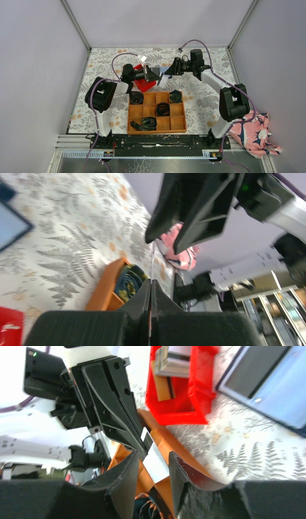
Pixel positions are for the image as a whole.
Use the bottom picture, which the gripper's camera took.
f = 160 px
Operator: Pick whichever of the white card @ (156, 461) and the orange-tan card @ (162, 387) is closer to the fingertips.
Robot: white card
